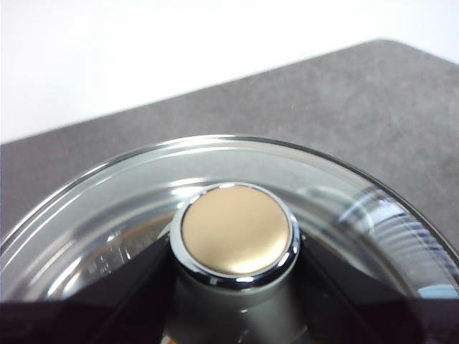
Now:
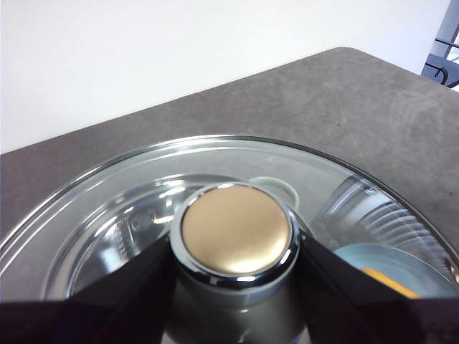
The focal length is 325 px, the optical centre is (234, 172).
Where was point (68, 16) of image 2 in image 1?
out of view
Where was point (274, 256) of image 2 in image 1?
moved
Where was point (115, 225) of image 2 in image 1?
hidden
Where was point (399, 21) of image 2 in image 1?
[444, 14]
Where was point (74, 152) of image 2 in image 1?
[69, 148]
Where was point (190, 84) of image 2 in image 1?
[210, 74]
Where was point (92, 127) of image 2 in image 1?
[94, 120]
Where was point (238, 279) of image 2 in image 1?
moved
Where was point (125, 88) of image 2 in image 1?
[135, 75]
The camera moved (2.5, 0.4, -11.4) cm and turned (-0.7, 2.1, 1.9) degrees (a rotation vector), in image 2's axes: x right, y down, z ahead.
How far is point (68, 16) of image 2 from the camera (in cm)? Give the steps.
Same point in image 1: out of view, so can't triangulate
Depth by eye ≈ 54.9 cm
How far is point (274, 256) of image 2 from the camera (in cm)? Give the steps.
Same point in image 1: it moved, so can't triangulate
Depth by eye ≈ 9.2 cm
